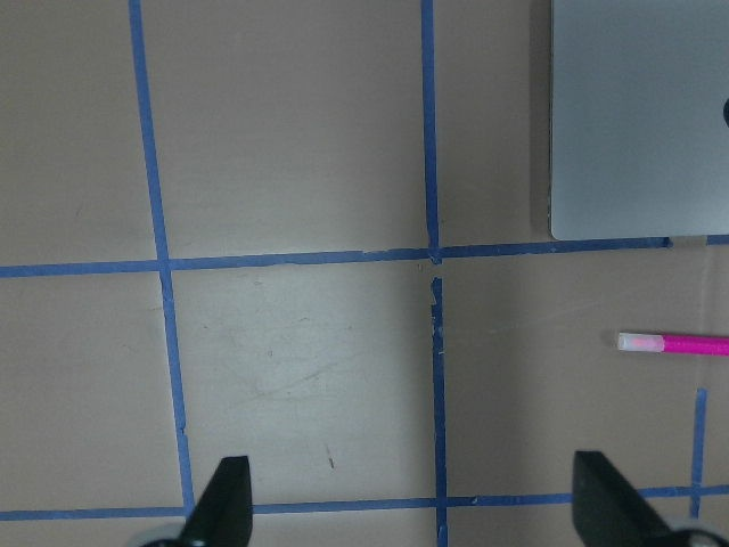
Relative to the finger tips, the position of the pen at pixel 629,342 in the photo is higher.
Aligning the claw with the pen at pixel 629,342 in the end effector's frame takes 8.5 in to the right and 1.4 in down.
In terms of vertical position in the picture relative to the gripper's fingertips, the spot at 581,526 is further down.
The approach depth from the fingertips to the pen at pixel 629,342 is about 12.1 in.
